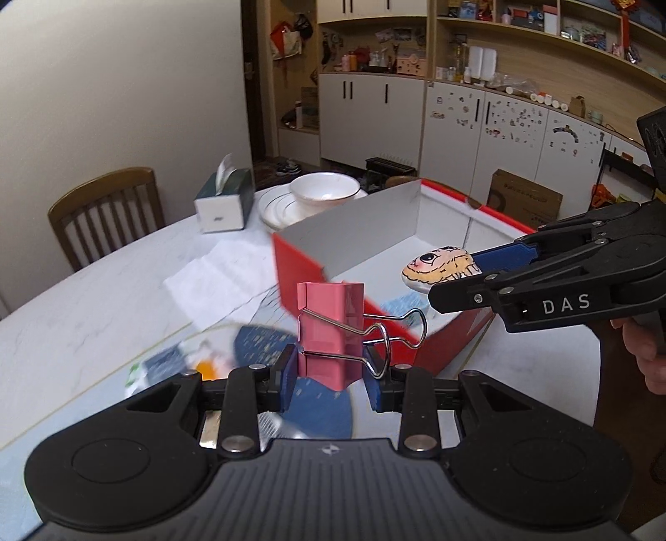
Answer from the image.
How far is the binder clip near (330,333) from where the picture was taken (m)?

Roughly 0.139m.

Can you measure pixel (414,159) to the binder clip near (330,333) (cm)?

Roughly 218.2cm.

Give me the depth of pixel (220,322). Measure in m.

Roughly 0.382m.

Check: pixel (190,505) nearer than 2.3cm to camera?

No.

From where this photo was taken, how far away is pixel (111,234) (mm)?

Roughly 991mm.

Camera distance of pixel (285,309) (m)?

Roughly 0.399m.

